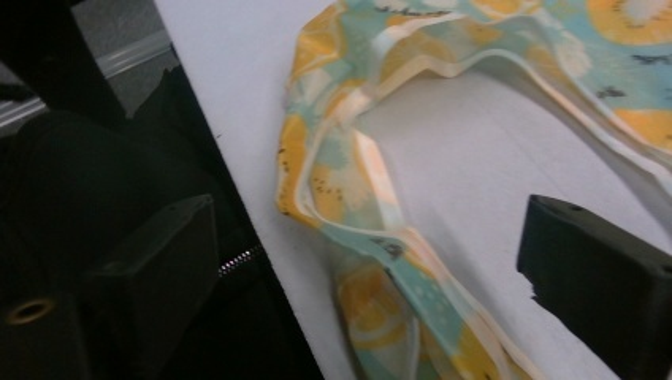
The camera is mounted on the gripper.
Q: From where this photo was taken, how far away is the rumpled hem at (357,206) in inches?
A: It's about 4.9 inches away.
Q: For the log: distance between the rumpled hem at (357,206) and the spot at pixel (38,171) in inches?
A: Roughly 6.6 inches in a straight line.
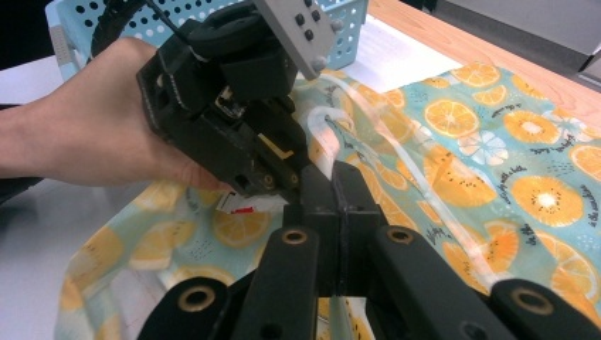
Q: From where this photo was taken, how far away is the spot at pixel (60,148) in inches?
A: It's about 6.5 inches away.
Q: For the log: distance between the spot at pixel (406,255) and the spot at pixel (109,197) in inches?
A: Roughly 11.0 inches in a straight line.
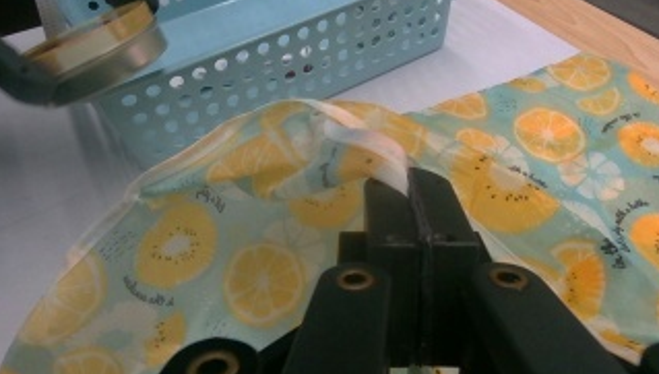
Q: From where this photo was taken, how far away is the tin at (96,48) in inches?
A: It's about 8.0 inches away.
Q: For the log: distance between the tin at (96,48) and the spot at pixel (310,7) in inches?
A: Roughly 11.3 inches in a straight line.
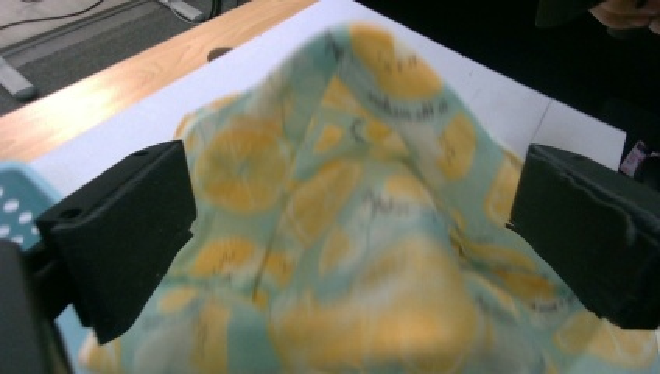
Q: From where this photo was taken, how far away is the spot at pixel (35,117) in inches?
A: It's about 14.8 inches away.
Q: For the log: distance between the spot at pixel (35,117) and the spot at pixel (101,119) in inches?
A: Roughly 2.7 inches in a straight line.
